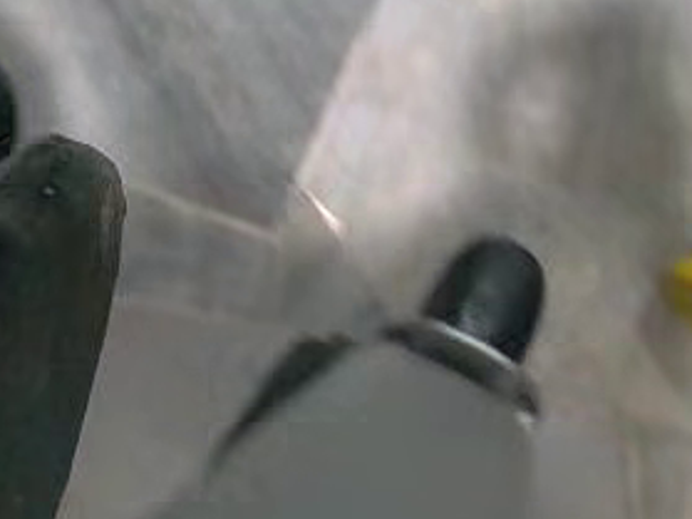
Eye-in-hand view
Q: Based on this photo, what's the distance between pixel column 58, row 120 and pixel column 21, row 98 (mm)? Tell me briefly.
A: The distance of pixel column 58, row 120 from pixel column 21, row 98 is about 28 millimetres.
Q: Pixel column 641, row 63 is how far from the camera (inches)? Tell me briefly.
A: In camera coordinates, pixel column 641, row 63 has a depth of 24.9 inches.
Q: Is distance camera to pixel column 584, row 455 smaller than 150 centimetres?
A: Yep.
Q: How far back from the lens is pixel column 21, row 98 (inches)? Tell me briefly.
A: From the viewpoint of this photo, pixel column 21, row 98 is 25.7 inches away.
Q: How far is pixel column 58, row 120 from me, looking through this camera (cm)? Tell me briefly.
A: In camera coordinates, pixel column 58, row 120 has a depth of 65.3 centimetres.
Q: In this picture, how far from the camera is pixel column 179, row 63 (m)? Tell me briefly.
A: The depth of pixel column 179, row 63 is 0.644 metres.
